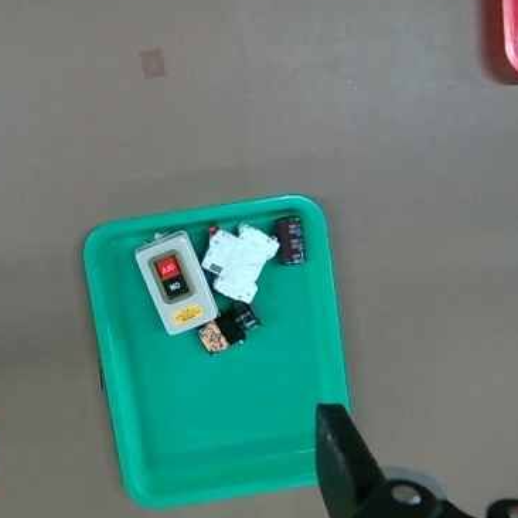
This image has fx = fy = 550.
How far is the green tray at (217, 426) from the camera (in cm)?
62.4
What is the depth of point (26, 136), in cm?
59.8
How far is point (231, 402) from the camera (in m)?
0.63
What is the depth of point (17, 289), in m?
0.62
